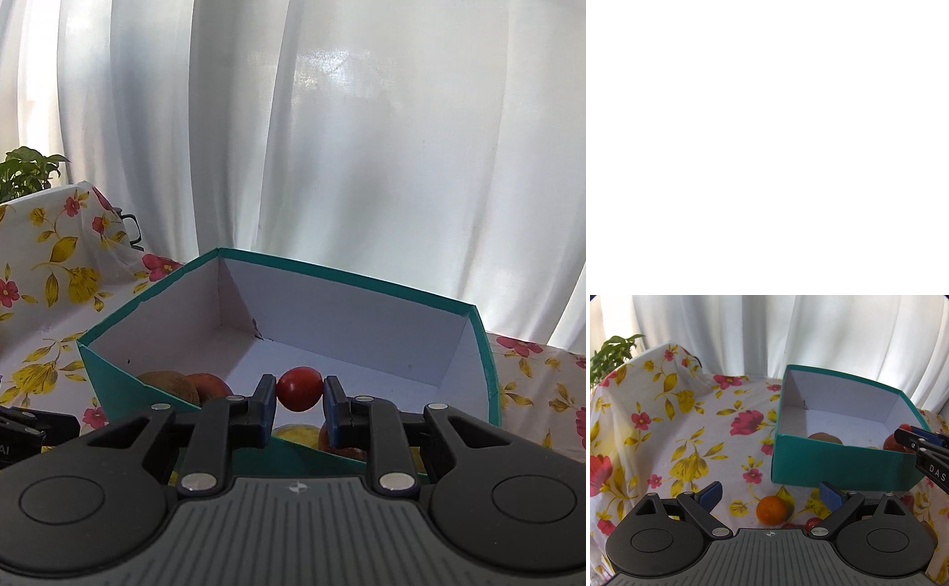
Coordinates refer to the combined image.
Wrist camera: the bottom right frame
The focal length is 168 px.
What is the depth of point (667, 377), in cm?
30.3
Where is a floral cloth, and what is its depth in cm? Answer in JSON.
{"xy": [679, 429], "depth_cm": 32.8}
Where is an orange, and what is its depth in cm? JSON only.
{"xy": [771, 510], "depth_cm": 19.7}
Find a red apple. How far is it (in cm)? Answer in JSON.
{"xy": [891, 443], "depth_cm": 21.2}
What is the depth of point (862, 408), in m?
0.355
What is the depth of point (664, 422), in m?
0.302
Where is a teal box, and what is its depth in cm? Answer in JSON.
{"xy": [837, 467], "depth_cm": 20.1}
